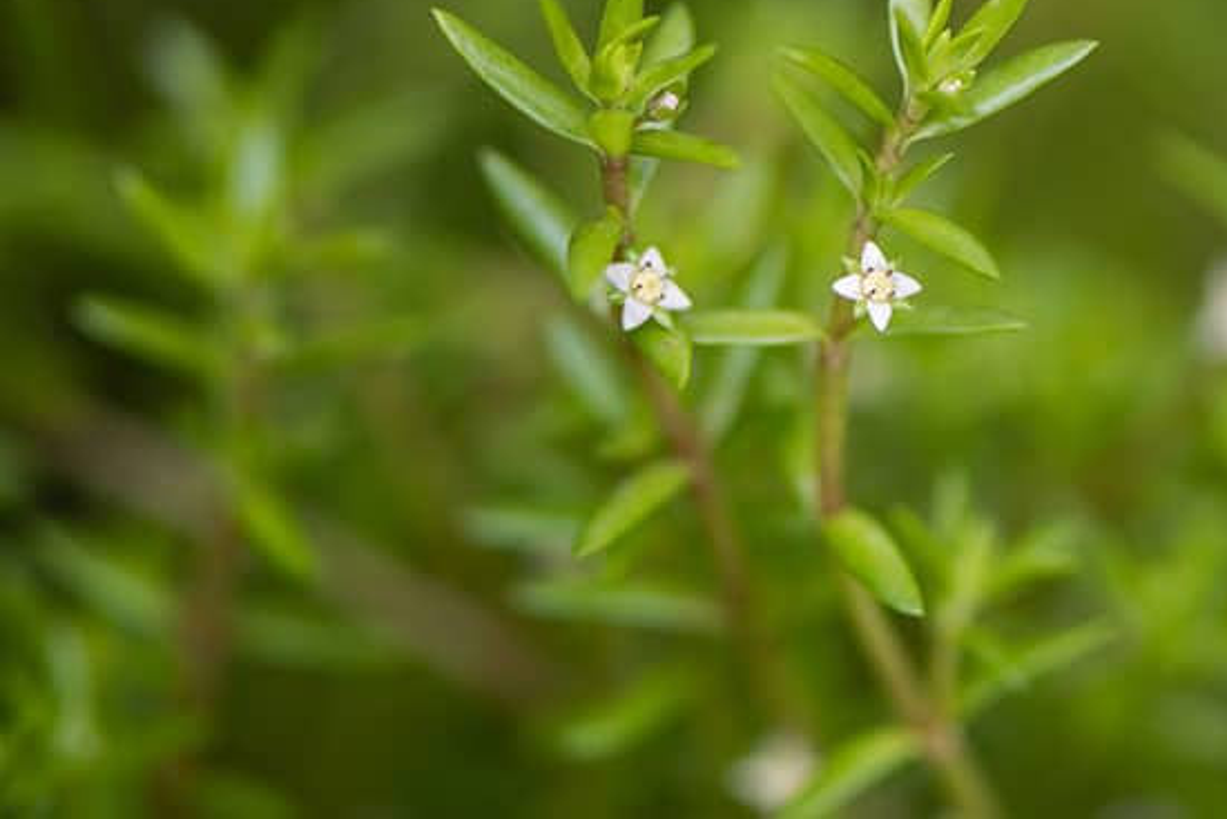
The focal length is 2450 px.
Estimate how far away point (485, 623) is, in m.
0.13
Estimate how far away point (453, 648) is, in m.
0.13
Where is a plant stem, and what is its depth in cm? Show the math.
Pixel: (706, 492)
Endpoints: (603, 161), (786, 724)
Span in pixels = √((786 - 603)² + (724 - 161)²) = 592 px
Physical span ≈ 2.4 cm
Depth = focal length × physical span / span in pixels = 2450 × 2.4 / 592 = 9.9 cm
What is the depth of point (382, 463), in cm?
13.5
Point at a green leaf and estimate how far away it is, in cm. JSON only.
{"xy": [621, 605], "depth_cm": 10.4}
